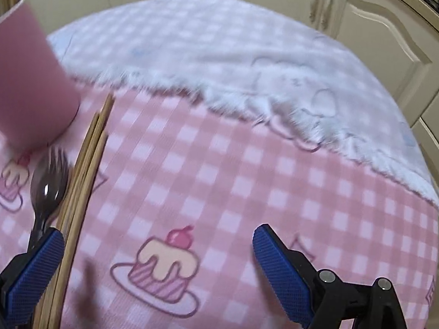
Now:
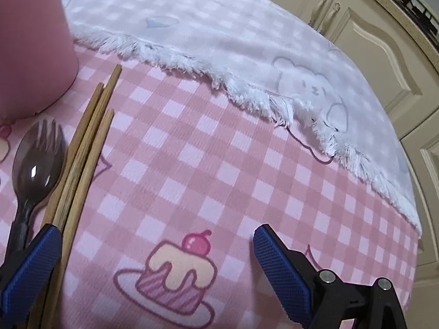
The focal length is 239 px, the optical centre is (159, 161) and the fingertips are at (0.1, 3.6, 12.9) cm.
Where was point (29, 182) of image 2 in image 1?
[43, 198]
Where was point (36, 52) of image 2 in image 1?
[37, 97]
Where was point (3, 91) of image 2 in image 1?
[17, 129]
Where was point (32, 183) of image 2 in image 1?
[45, 199]
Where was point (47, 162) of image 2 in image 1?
[56, 181]
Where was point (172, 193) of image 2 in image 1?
[157, 196]
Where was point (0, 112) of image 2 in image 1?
[18, 146]
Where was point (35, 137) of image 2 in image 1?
[47, 162]
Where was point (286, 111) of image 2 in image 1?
[263, 108]
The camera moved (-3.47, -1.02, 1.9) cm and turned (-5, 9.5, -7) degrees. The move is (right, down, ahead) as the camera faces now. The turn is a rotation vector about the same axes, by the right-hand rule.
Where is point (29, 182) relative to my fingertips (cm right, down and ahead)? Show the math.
Match in image 1: (43, 198)
Lens distortion: noticeable, but triangulation still works here
With the camera's turn undone = (43, 198) rotated by (5, -9.5, 7) degrees = (-12, 161)
Shift in x = -12 − 29 = -41 px
Pixels from centre = -12 − 159 = -171 px
Depth = (focal length × move right − pixels from centre × move ahead) ÷ shift = (239 × (-3.47) − (-171) × 1.9) ÷ (-41) = (-829.33 − (-324.9)) ÷ (-41) = -504.43 ÷ (-41) = 12.3 cm
Right of the camera ≈ -7.5 cm
Down from the camera ≈ 1.2 cm
Offset = (right, down, depth) − fingertips = (-7.5, 1.2, 12.3) − (0.1, 3.6, 12.9) = (-7.6, -2.4, -0.6) cm
Between the fingers? no
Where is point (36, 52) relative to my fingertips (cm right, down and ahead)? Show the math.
Match in image 1: (37, 97)
Lens distortion: noticeable, but triangulation still works here
With the camera's turn undone = (37, 97) rotated by (5, -9.5, 7) degrees = (-11, 46)
Shift in x = -11 − 36 = -47 px
Pixels from centre = -11 − 159 = -170 px
Depth = (focal length × move right − pixels from centre × move ahead) ÷ shift = (239 × (-3.47) − (-170) × 1.9) ÷ (-47) = (-829.33 − (-323)) ÷ (-47) = -506.33 ÷ (-47) = 10.8 cm
Right of the camera ≈ -6.7 cm
Down from the camera ≈ -6.0 cm
Offset = (right, down, depth) − fingertips = (-6.7, -6.0, 10.8) − (0.1, 3.6, 12.9) = (-6.8, -9.6, -2.1) cm
Between the fingers? no
